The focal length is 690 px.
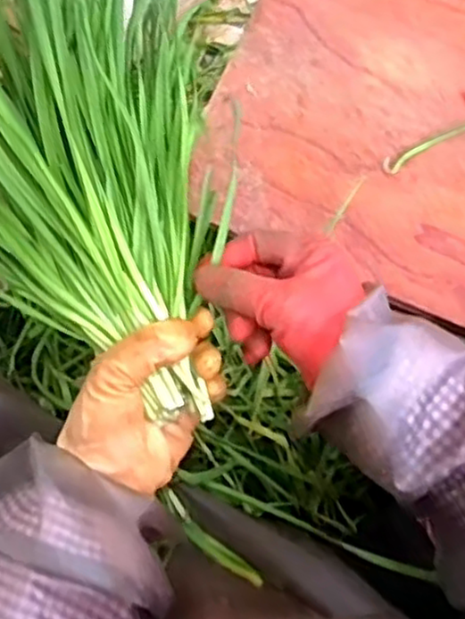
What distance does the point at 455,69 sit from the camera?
746 mm

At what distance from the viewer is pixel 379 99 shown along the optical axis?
718mm

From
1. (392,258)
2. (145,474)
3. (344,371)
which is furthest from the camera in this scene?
(392,258)

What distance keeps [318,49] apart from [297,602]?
522 millimetres

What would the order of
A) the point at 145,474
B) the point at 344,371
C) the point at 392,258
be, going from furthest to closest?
the point at 392,258, the point at 145,474, the point at 344,371

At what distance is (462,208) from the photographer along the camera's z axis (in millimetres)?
691

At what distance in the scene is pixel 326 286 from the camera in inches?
15.58

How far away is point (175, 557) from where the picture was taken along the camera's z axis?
0.531 metres

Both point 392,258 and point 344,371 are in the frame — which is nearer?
point 344,371

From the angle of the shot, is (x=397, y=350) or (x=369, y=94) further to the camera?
(x=369, y=94)

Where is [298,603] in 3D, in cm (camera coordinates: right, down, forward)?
(4.1, 19.1, 50.0)

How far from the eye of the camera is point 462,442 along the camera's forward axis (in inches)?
14.89

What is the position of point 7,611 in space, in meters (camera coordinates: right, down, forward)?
(-0.117, 0.154, 0.369)

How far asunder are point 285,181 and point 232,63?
14.7 cm

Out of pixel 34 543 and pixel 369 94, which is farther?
pixel 369 94

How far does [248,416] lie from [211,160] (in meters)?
0.241

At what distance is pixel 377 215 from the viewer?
670 millimetres

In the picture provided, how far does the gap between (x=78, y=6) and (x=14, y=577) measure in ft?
1.216

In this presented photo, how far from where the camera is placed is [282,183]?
668 millimetres

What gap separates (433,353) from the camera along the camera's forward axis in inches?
15.24

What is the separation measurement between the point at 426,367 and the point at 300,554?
0.198 metres

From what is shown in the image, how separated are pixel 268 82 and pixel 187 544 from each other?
1.447 feet

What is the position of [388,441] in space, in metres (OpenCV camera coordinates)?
(0.077, 0.064, 0.373)
